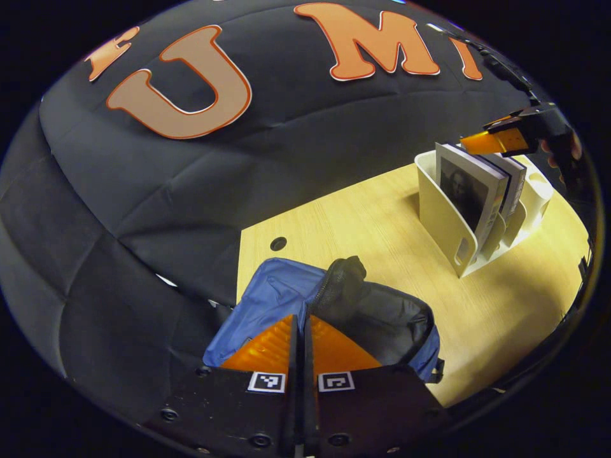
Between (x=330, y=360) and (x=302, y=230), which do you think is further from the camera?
(x=302, y=230)

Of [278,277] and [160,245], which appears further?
[160,245]

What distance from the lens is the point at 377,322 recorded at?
0.316 meters

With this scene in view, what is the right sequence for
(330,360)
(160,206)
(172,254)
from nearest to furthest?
(330,360)
(160,206)
(172,254)

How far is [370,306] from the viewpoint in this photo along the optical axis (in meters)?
0.340

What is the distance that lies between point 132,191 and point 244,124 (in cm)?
36.3

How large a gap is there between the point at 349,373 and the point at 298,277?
0.324 metres

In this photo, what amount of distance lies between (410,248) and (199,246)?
0.651 m

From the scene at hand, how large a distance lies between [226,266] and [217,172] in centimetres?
43.5

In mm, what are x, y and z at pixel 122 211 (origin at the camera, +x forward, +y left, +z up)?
(403, 520, 62)

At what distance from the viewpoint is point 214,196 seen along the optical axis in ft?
1.793

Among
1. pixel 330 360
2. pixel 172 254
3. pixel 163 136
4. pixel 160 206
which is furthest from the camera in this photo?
pixel 172 254

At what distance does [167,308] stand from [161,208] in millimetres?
383

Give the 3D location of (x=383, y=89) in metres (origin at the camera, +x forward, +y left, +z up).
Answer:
(0.367, -0.201, 0.398)

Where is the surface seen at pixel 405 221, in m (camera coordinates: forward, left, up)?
(0.495, -0.267, 0.023)

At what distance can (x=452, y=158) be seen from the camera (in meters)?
0.280

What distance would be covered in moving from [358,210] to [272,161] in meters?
0.291

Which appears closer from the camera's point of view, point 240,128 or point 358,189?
point 240,128

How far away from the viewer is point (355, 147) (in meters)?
0.523

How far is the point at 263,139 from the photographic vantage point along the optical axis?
0.450 metres

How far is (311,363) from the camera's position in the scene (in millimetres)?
78

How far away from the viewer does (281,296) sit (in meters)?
0.368

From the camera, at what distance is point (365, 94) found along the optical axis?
0.378 meters
